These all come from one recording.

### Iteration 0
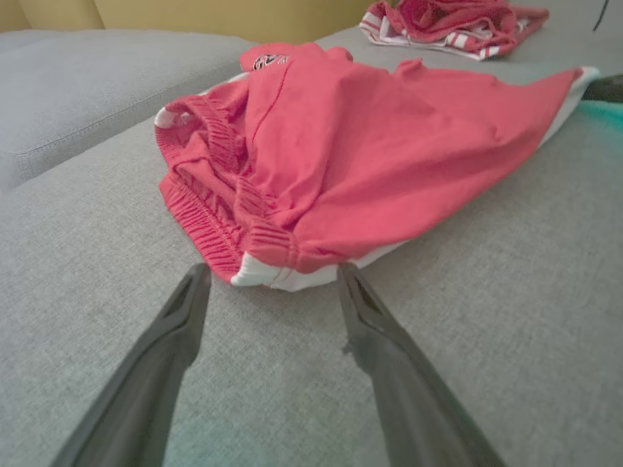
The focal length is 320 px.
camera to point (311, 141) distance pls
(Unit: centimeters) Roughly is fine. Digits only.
15


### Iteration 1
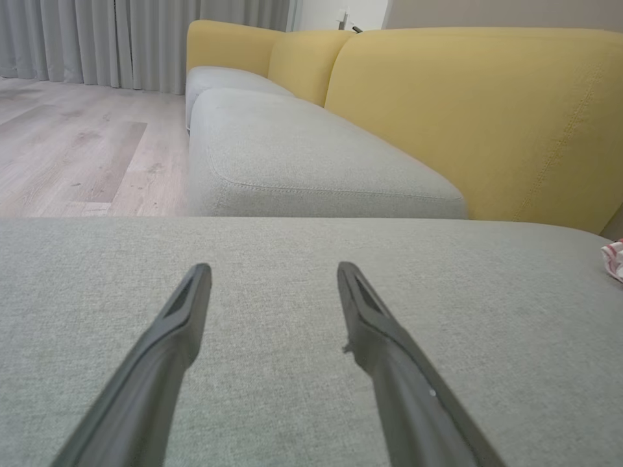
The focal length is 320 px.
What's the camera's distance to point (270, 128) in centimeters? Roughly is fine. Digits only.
75

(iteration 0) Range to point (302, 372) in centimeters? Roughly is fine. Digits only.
11

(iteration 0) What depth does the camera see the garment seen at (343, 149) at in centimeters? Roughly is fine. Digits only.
16

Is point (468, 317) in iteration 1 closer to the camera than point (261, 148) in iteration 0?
No.

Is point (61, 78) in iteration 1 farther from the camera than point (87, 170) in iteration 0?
Yes.

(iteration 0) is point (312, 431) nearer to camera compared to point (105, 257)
Yes.

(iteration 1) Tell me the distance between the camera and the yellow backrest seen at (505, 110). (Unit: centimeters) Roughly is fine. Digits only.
70

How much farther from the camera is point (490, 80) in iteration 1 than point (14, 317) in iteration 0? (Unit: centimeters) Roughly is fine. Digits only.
60

